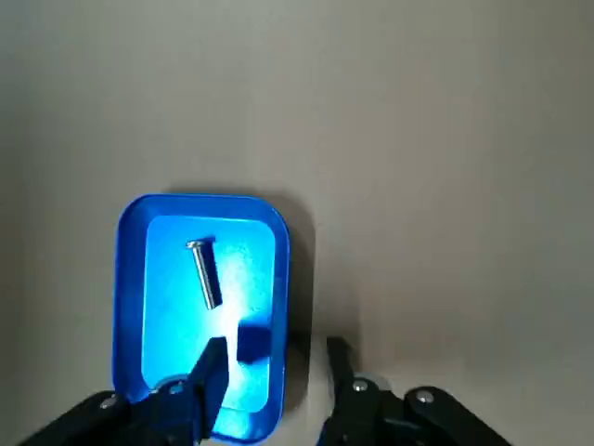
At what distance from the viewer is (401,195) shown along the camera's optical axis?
0.148 metres

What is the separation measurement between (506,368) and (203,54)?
190 mm

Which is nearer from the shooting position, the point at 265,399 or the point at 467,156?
the point at 467,156

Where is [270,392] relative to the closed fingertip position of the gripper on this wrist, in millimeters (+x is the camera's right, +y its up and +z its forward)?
(-4, -20, 4)

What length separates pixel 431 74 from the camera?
0.144m

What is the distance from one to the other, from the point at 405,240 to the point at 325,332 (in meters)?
0.053

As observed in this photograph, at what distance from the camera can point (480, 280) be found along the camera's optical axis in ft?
0.457

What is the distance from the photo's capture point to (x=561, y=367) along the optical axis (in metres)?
0.131

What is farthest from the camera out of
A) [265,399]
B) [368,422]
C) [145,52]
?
[145,52]

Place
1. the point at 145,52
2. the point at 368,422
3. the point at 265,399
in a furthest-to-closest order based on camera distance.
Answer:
the point at 145,52 > the point at 265,399 > the point at 368,422

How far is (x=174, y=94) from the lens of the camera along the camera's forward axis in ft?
0.587

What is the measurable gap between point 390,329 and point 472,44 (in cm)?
11.8

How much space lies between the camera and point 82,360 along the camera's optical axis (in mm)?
198

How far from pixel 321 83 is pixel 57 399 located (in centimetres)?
22.3

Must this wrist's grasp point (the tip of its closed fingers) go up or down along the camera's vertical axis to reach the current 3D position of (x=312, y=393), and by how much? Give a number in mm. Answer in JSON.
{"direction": "down", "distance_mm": 20}

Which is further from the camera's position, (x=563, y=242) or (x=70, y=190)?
(x=70, y=190)

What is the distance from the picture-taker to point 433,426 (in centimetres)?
8.9

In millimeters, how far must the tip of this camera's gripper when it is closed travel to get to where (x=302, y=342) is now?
12

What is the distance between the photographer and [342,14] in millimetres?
154

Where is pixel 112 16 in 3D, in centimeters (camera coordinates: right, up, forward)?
(-9.9, 11.1, 19.0)

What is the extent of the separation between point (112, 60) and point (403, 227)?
173 mm

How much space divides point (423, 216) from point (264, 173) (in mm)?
72

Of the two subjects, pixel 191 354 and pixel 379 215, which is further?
pixel 191 354

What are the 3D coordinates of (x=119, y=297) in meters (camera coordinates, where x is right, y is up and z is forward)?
(-0.087, -0.036, 0.175)

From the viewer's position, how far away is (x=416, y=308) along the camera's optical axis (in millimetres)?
146

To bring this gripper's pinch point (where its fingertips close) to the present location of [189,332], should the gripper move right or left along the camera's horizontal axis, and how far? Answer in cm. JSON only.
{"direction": "left", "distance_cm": 4.4}

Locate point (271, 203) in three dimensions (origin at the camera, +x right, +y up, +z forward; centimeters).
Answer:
(-1.2, 1.0, 16.4)
